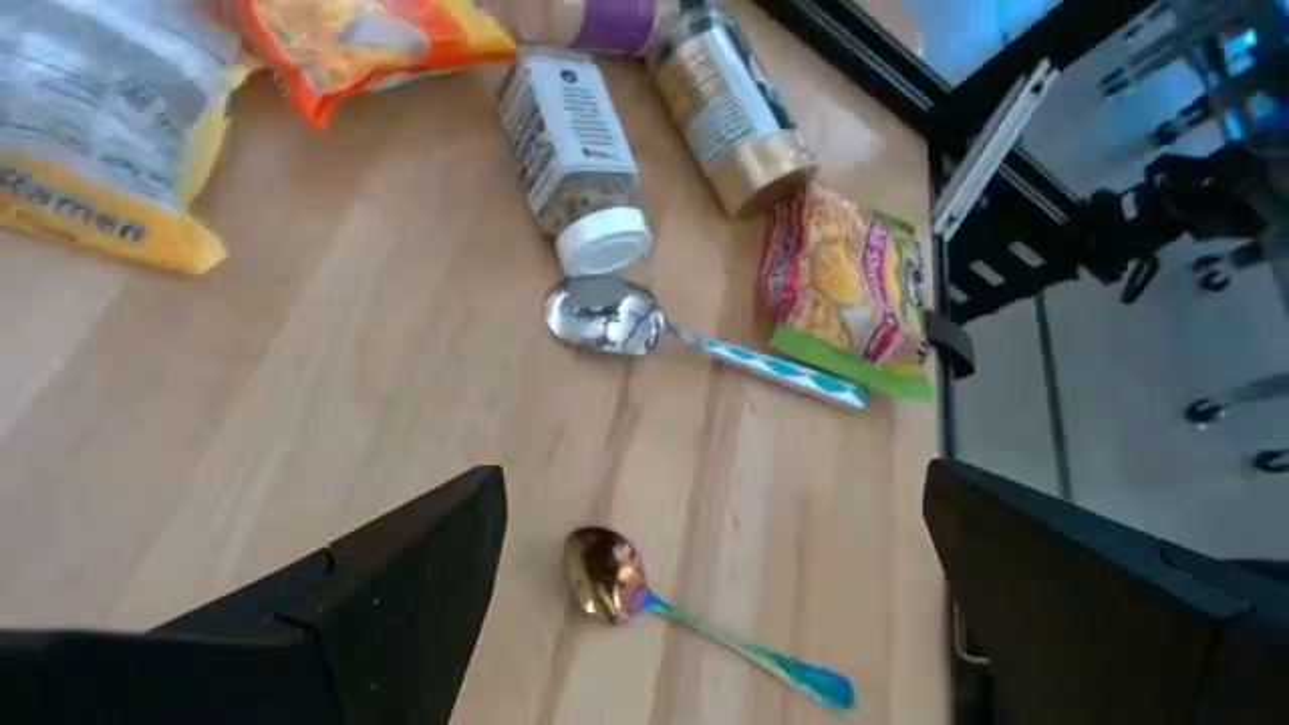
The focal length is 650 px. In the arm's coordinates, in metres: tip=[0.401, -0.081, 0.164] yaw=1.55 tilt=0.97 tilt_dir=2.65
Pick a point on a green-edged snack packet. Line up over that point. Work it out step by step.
Green-edged snack packet: at (846, 282)
Spot straight below the gripper: (426, 603)
Error right in the picture: about 0.196 m
Error up in the picture: about 0.182 m
Picture right, in the arm's axes = (cos(yaw), sin(yaw)) = (cos(1.55), sin(1.55)) = (0.021, 1.000)
Picture up, in the arm's axes = (-sin(yaw), cos(yaw)) = (-1.000, 0.021)
Move = error right * picture right + error up * picture up = 0.196 * (0.021, 1.000) + 0.182 * (-1.000, 0.021) = (-0.178, 0.200) m
Target = tip + move = (0.401, -0.081) + (-0.178, 0.200) = (0.223, 0.119) m
Length of the move = sqrt((-0.178)^2 + 0.200^2) = 0.268 m
Lined up before the move (within 0.02 m)? 0.268 >= 0.02, so no
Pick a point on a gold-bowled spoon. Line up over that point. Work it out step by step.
Gold-bowled spoon: at (685, 617)
Spot straight below the gripper: (426, 603)
Error right in the picture: about 0.111 m
Error up in the picture: about 0.001 m
Picture right, in the arm's axes = (cos(yaw), sin(yaw)) = (cos(1.55), sin(1.55)) = (0.021, 1.000)
Picture up, in the arm's axes = (-sin(yaw), cos(yaw)) = (-1.000, 0.021)
Move = error right * picture right + error up * picture up = 0.111 * (0.021, 1.000) + 0.001 * (-1.000, 0.021) = (0.001, 0.111) m
Target = tip + move = (0.401, -0.081) + (0.001, 0.111) = (0.402, 0.030) m
Length of the move = sqrt(0.001^2 + 0.111^2) = 0.111 m
Lined up before the move (within 0.02 m)? 0.111 >= 0.02, so no
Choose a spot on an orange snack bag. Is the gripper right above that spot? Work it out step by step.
Orange snack bag: at (373, 41)
Spot straight below the gripper: (426, 603)
Error right in the picture: about -0.066 m
Error up in the picture: about 0.210 m
Picture right, in the arm's axes = (cos(yaw), sin(yaw)) = (cos(1.55), sin(1.55)) = (0.021, 1.000)
Picture up, in the arm's axes = (-sin(yaw), cos(yaw)) = (-1.000, 0.021)
Move = error right * picture right + error up * picture up = -0.066 * (0.021, 1.000) + 0.210 * (-1.000, 0.021) = (-0.211, -0.062) m
Target = tip + move = (0.401, -0.081) + (-0.211, -0.062) = (0.190, -0.143) m
Length of the move = sqrt((-0.211)^2 + (-0.062)^2) = 0.220 m
Lined up (within 0.02 m)? 0.220 >= 0.02, so no
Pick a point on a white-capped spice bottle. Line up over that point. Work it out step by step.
White-capped spice bottle: at (575, 150)
Spot straight below the gripper: (426, 603)
Error right in the picture: about 0.021 m
Error up in the picture: about 0.186 m
Picture right, in the arm's axes = (cos(yaw), sin(yaw)) = (cos(1.55), sin(1.55)) = (0.021, 1.000)
Picture up, in the arm's axes = (-sin(yaw), cos(yaw)) = (-1.000, 0.021)
Move = error right * picture right + error up * picture up = 0.021 * (0.021, 1.000) + 0.186 * (-1.000, 0.021) = (-0.186, 0.025) m
Target = tip + move = (0.401, -0.081) + (-0.186, 0.025) = (0.215, -0.056) m
Length of the move = sqrt((-0.186)^2 + 0.025^2) = 0.188 m
Lined up before the move (within 0.02 m)? 0.188 >= 0.02, so no
